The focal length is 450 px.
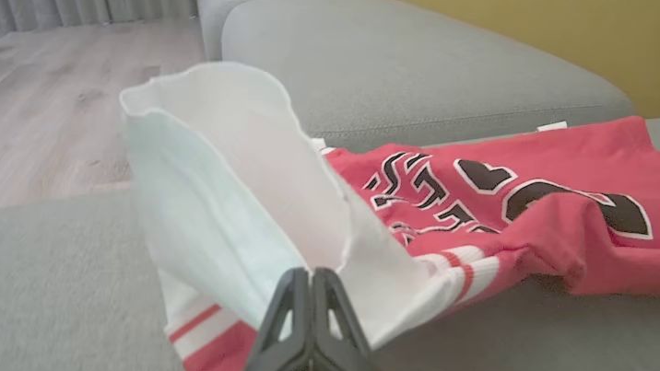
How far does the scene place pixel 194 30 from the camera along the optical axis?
9.564 ft

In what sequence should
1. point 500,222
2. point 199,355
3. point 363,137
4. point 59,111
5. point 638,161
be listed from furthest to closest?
1. point 59,111
2. point 363,137
3. point 638,161
4. point 500,222
5. point 199,355

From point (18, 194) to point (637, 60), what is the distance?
4.386 ft

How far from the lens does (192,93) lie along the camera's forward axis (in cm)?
19.0

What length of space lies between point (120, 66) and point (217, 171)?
2337mm

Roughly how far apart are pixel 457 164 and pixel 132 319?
0.210m

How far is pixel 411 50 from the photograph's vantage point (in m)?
0.780

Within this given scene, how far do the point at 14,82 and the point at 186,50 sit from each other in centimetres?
82.8

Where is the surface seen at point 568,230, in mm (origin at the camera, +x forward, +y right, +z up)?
(208, 108, -21)

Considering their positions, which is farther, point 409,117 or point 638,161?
point 409,117

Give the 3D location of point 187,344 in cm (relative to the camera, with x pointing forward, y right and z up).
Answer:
(17.1, -5.7, -6.3)

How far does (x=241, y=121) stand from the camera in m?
0.176

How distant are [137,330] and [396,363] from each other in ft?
0.431

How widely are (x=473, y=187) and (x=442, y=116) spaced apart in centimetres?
36.2

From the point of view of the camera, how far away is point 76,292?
0.248 meters

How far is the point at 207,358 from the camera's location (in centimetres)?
17.1

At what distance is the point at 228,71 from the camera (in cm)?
19.4

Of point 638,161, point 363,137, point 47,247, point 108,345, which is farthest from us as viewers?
point 363,137

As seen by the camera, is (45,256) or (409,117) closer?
(45,256)

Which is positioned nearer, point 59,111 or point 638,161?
point 638,161

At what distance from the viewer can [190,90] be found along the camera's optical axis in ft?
0.626

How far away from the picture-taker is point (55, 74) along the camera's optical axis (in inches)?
83.01

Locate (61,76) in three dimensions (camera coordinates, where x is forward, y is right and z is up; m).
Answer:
(2.052, -1.225, 0.497)
